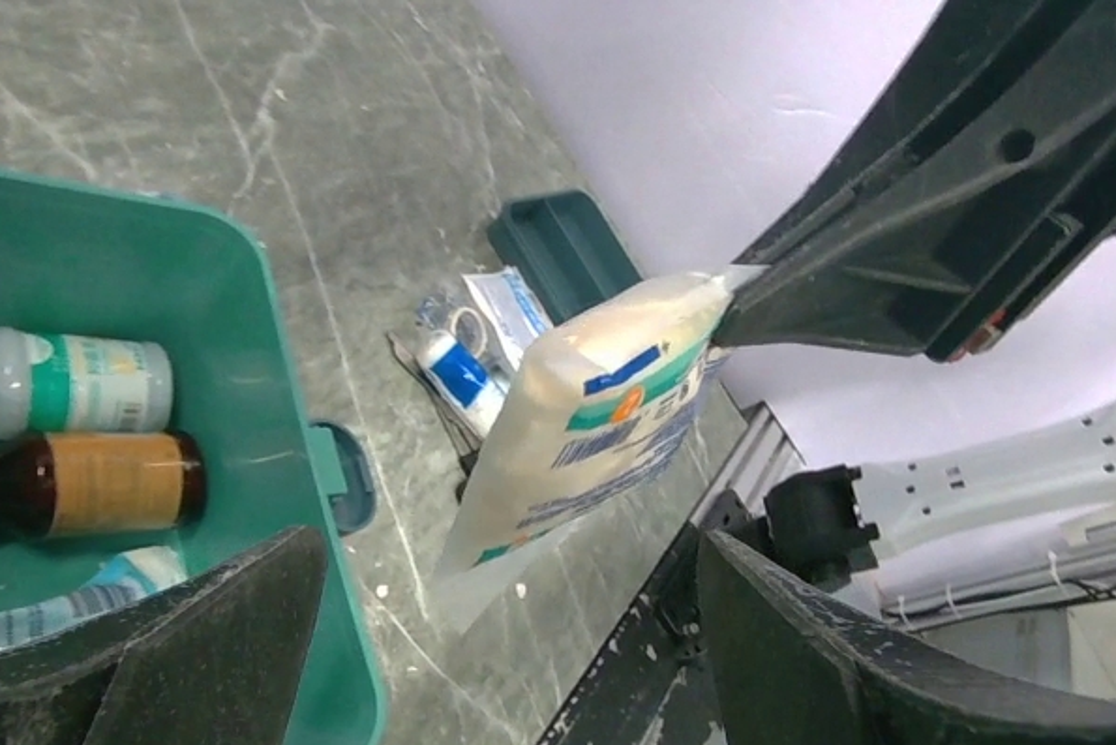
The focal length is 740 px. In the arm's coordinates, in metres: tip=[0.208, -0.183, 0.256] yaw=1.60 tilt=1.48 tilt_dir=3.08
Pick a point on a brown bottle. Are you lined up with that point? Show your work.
Brown bottle: at (47, 486)
Where the gripper would land if it went straight down: (146, 736)
Offset right in the picture: about -0.072 m
Offset up in the picture: about 0.074 m
Picture right, in the arm's axes = (cos(yaw), sin(yaw)) = (cos(1.60), sin(1.60)) = (-0.029, 1.000)
Picture up, in the arm's axes = (-sin(yaw), cos(yaw)) = (-1.000, -0.029)
Move = offset right * picture right + offset up * picture up = -0.072 * (-0.029, 1.000) + 0.074 * (-1.000, -0.029) = (-0.072, -0.074) m
New position = tip + move = (0.208, -0.183) + (-0.072, -0.074) = (0.136, -0.257) m
Distance to move = sqrt((-0.072)^2 + (-0.074)^2) = 0.103 m
Lined up (within 0.02 m)? 0.103 >= 0.02, so no
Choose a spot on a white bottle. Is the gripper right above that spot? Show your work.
White bottle: at (6, 380)
Where the gripper would land if it went straight down: (146, 736)
Offset right in the picture: about -0.099 m
Offset up in the picture: about 0.112 m
Picture right, in the arm's axes = (cos(yaw), sin(yaw)) = (cos(1.60), sin(1.60)) = (-0.029, 1.000)
Picture up, in the arm's axes = (-sin(yaw), cos(yaw)) = (-1.000, -0.029)
Move = offset right * picture right + offset up * picture up = -0.099 * (-0.029, 1.000) + 0.112 * (-1.000, -0.029) = (-0.109, -0.102) m
New position = tip + move = (0.208, -0.183) + (-0.109, -0.102) = (0.099, -0.285) m
Distance to move = sqrt((-0.109)^2 + (-0.102)^2) = 0.149 m
Lined up (within 0.02 m)? 0.149 >= 0.02, so no
